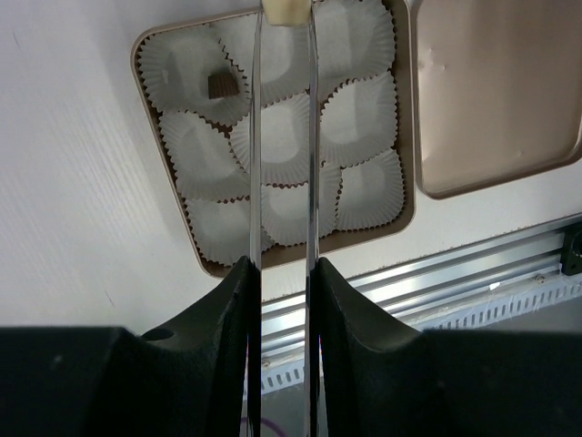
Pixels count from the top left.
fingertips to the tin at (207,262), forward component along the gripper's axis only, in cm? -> Approx. 8.2 cm
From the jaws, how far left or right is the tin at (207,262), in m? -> Left by 0.066 m
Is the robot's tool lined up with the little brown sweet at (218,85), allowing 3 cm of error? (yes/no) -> No
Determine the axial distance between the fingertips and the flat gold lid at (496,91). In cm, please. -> Approx. 22.0 cm
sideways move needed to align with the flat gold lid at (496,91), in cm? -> Right by 19.6 cm
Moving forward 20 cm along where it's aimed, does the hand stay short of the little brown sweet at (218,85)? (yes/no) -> No
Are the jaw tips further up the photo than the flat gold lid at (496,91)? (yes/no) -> No
